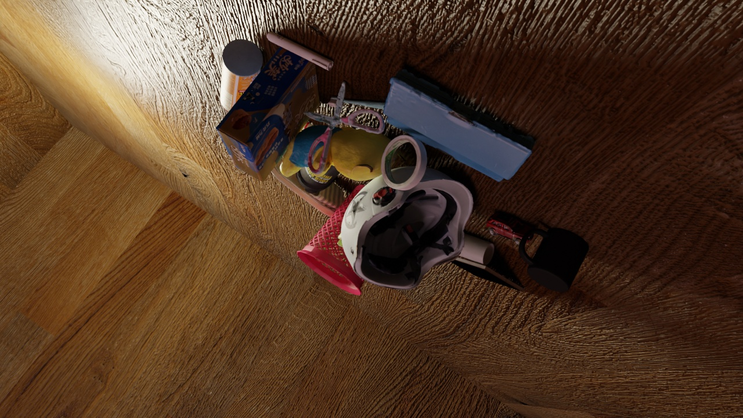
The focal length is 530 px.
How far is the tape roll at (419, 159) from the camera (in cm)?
90.7
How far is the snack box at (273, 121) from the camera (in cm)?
97.1
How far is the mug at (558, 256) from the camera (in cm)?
95.8
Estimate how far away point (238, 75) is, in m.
1.057
